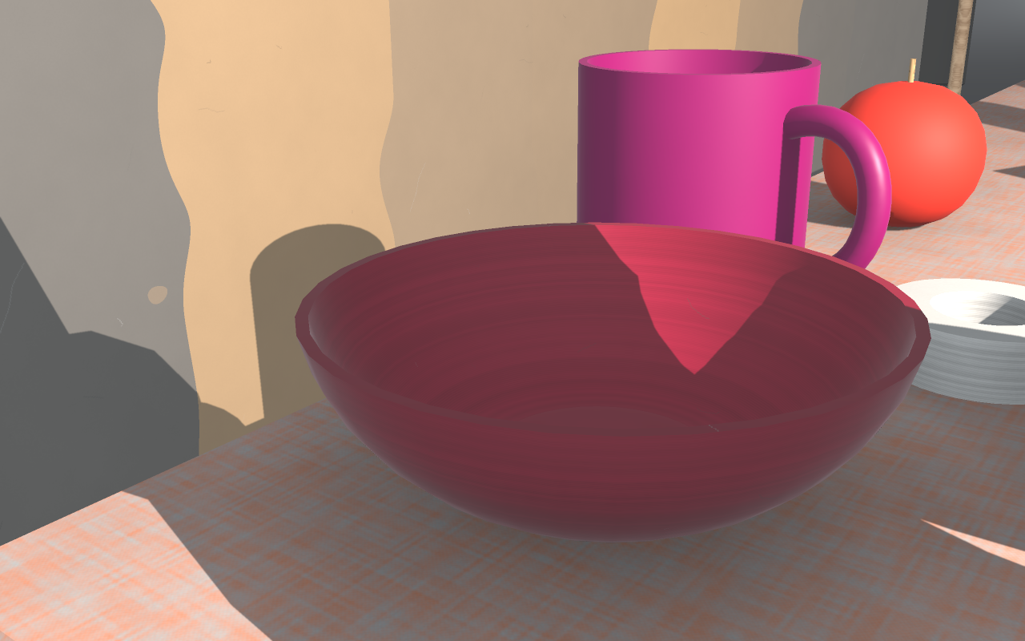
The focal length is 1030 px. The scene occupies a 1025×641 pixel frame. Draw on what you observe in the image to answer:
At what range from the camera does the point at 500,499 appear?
0.197m

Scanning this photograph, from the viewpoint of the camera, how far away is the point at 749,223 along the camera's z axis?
337 millimetres

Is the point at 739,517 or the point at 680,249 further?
the point at 680,249

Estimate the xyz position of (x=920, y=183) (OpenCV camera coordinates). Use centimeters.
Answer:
(17.5, -5.9, 44.3)

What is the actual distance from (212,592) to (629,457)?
95mm

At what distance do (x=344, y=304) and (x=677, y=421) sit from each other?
0.094m

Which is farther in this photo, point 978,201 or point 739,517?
point 978,201

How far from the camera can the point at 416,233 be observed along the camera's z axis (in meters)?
0.676

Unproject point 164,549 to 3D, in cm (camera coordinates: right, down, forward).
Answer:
(-7.7, 5.1, 22.9)

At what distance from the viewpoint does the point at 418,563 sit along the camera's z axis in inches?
8.77

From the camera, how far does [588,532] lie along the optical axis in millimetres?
204

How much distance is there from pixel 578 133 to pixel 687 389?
0.116 metres

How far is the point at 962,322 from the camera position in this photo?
0.998ft

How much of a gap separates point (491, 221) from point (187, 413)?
10.65 inches

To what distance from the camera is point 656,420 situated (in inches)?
10.98

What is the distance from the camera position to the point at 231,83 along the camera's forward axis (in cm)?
53.7

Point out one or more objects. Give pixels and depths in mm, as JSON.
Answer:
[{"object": "bowl", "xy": [611, 366], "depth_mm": 301}, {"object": "mug", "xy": [718, 145], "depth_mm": 326}]

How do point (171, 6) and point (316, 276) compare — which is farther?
point (316, 276)
